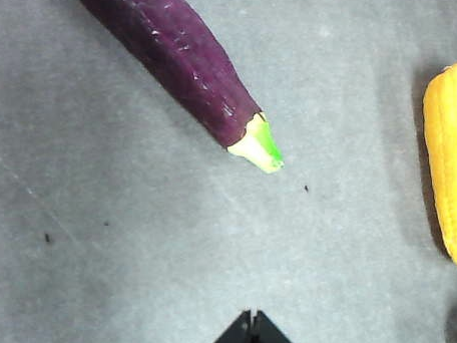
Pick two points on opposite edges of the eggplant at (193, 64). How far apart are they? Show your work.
Actual size ≈ 3.7 cm
Edge pixels: (167, 90), (218, 41)
Size in the image = sqrt((218 - 167)^2 + (90 - 41)^2) = 71 px
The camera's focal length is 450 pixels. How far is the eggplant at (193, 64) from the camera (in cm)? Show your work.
Distance = focal length * actual size / size in the image = 450 * 3.7 / 71 = 23.5 cm
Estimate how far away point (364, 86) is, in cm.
30.1
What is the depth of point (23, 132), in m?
0.229
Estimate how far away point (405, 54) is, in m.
0.316
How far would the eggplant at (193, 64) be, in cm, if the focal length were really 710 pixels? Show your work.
Distance = focal length * actual size / size in the image = 710 * 3.7 / 71 = 37.0 cm
